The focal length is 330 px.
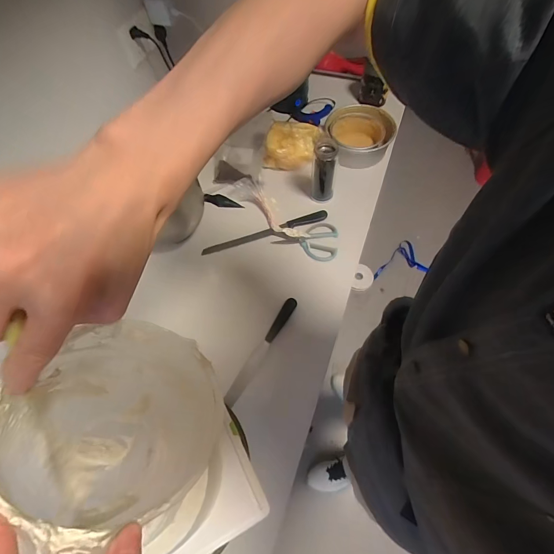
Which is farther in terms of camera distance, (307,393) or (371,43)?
(307,393)

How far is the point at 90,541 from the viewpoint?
0.628 feet

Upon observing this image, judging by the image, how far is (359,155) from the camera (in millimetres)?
984

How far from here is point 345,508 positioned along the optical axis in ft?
4.863

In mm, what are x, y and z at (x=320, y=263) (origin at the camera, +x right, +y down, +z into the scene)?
(118, -37, 890)

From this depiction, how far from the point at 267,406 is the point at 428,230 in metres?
1.574

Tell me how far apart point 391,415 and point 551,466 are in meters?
0.278

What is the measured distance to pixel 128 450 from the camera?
301 mm

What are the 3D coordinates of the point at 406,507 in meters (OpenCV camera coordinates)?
(0.164, 0.290, 0.411)

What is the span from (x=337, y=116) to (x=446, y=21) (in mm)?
892

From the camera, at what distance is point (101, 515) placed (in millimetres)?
245

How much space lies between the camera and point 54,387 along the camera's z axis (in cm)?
28.0

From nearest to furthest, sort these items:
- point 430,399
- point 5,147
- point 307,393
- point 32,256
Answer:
point 32,256 < point 430,399 < point 5,147 < point 307,393

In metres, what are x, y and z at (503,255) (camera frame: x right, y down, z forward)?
(0.168, -0.016, 0.242)

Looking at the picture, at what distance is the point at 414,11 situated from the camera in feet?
0.737

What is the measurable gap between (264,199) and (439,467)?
0.819 metres

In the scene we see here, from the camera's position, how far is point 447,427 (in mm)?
296

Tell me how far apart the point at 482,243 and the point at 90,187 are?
0.273m

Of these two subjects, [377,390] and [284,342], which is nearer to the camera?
[377,390]

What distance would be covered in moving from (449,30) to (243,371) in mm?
686

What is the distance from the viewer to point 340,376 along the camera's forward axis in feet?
4.868

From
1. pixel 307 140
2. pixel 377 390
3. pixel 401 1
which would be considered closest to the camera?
pixel 401 1

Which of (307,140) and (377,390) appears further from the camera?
(307,140)
